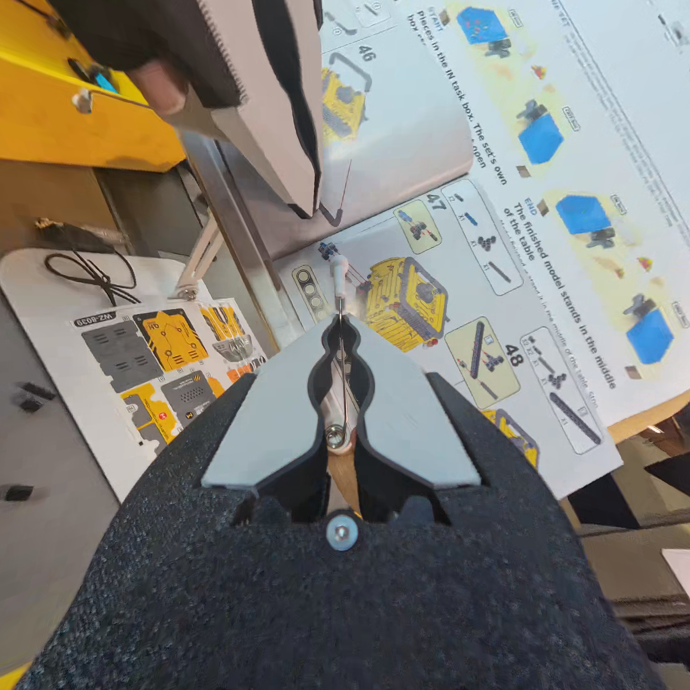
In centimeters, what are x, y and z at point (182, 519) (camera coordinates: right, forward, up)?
(-3.2, 5.7, -3.4)

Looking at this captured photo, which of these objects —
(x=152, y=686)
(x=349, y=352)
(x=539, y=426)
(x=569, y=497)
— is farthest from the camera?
(x=569, y=497)

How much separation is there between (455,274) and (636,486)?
4.102 meters

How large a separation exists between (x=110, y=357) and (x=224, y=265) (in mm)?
216

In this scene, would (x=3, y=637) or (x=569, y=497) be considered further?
(x=569, y=497)

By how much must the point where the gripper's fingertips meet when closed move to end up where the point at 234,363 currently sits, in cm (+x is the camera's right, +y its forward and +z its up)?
(-12.4, 17.0, -3.5)

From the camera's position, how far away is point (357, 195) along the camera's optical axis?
162mm

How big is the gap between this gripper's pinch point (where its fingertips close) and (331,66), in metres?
0.134

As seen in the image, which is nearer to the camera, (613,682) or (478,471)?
(613,682)

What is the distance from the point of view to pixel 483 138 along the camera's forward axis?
173 millimetres

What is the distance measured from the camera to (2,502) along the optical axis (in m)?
0.153

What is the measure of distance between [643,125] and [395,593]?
0.972 ft

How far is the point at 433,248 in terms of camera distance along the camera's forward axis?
168 mm

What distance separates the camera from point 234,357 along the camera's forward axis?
327 millimetres

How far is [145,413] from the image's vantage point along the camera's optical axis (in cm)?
22.5

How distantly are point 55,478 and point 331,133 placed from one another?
255 mm

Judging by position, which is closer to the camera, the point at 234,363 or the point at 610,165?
the point at 610,165

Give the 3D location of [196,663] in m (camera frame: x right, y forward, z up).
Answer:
(-0.020, 0.038, -0.042)

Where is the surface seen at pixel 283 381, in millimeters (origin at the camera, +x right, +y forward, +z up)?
(-19, 92, -12)

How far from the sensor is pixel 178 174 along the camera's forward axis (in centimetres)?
39.8

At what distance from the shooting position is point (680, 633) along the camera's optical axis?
30.7cm

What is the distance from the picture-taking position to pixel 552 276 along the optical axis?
0.576ft

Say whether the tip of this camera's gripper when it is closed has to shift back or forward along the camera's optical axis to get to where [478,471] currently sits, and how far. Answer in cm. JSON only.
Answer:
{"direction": "back", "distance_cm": 8.7}

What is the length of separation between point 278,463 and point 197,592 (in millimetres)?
26

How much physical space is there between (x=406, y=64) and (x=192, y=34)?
0.431 feet

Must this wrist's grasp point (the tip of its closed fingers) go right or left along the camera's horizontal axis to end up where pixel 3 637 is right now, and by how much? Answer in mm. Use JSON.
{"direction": "left", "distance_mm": 161}

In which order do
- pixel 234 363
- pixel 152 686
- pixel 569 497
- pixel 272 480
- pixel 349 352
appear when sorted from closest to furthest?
pixel 152 686 → pixel 272 480 → pixel 349 352 → pixel 234 363 → pixel 569 497
